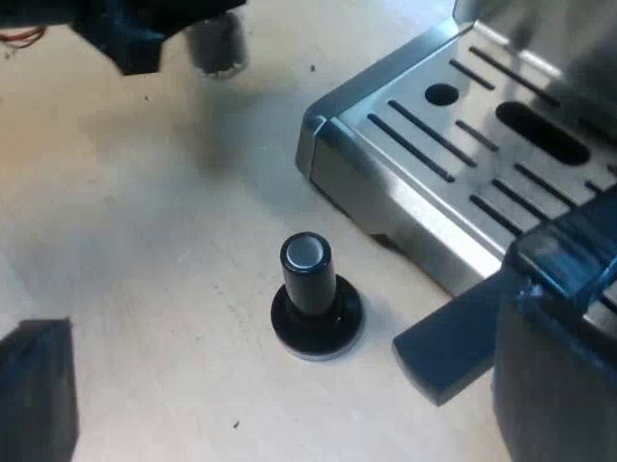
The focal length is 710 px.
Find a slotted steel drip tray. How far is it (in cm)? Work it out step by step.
Location: (449, 158)
Edges: (357, 222), (553, 78)
Size in the image = √((553 - 357)² + (222 - 78)²) = 243 px
Actual size ≈ 13.6 cm
Depth = focal length × actual size / size in the image = 710 × 13.6 / 243 = 39.7 cm
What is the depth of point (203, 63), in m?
0.444
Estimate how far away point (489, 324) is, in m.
0.214
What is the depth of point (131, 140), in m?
0.495
